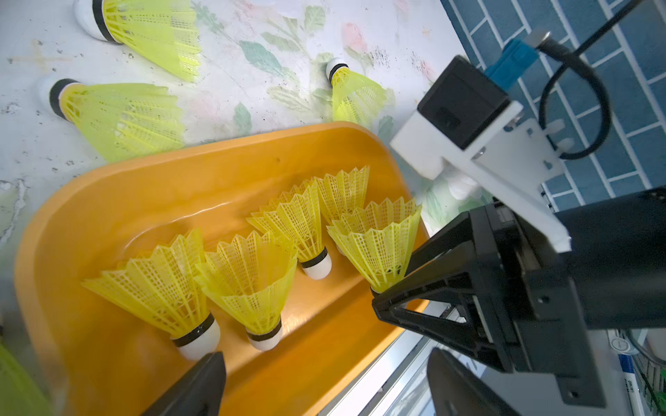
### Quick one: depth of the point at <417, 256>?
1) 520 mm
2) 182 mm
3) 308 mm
2

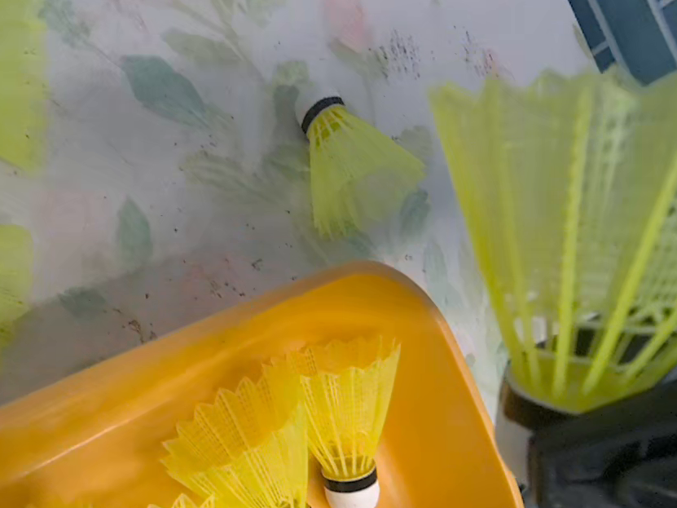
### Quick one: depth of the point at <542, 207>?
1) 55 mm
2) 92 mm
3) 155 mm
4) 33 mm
2

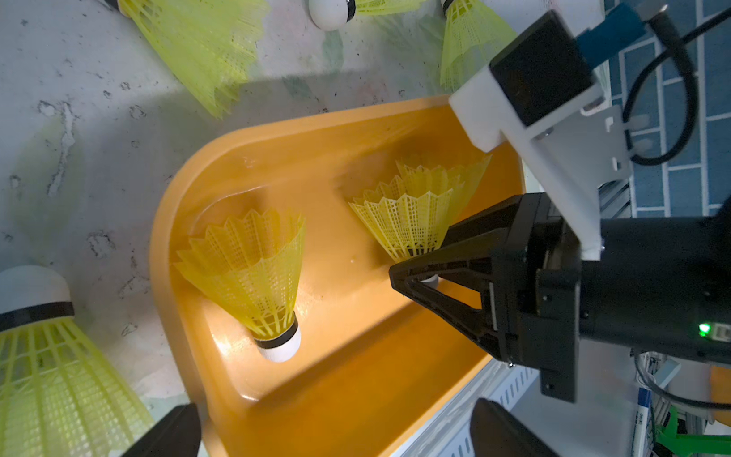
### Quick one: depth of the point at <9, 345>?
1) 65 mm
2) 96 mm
2

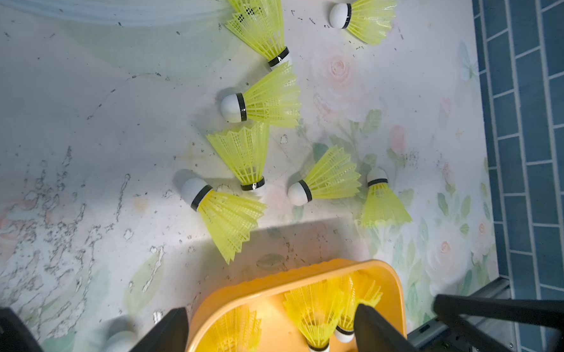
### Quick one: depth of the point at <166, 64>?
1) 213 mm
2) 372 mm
1

